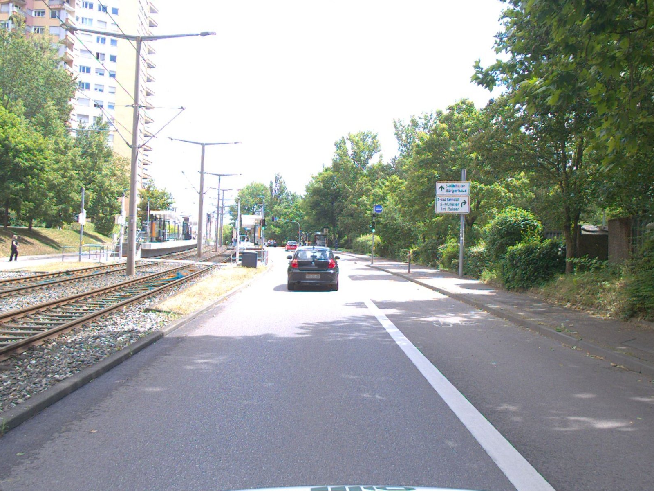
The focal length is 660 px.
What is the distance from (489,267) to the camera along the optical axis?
90.5 feet

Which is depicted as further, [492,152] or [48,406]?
[492,152]

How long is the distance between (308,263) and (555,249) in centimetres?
748

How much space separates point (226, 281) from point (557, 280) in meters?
10.9

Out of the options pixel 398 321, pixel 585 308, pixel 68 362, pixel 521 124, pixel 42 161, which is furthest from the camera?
pixel 42 161

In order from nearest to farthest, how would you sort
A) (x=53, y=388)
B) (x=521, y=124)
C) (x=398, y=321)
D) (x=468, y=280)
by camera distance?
(x=53, y=388) < (x=398, y=321) < (x=521, y=124) < (x=468, y=280)

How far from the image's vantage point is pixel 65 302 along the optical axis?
619 inches

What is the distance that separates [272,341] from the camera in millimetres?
10429

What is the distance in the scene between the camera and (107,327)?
11.7m

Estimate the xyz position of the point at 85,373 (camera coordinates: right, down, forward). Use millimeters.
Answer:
(-2671, 1344, 7311)

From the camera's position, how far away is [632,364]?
8.61m

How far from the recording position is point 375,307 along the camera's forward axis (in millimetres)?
16161

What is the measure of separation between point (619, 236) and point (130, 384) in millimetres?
13710

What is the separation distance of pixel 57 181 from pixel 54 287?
33.5 metres

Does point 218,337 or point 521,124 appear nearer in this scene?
point 218,337

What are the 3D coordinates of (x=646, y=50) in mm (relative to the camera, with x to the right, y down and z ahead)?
(3471, -2021, 7164)

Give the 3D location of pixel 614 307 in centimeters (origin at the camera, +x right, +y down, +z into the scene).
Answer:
(603, 123, 1382)

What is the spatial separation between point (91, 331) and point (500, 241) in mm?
15119

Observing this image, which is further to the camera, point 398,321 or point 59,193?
point 59,193

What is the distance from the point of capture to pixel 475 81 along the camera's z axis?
9508mm

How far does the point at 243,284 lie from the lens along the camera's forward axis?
22963 millimetres

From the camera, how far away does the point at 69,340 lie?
1025cm

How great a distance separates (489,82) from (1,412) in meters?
7.36
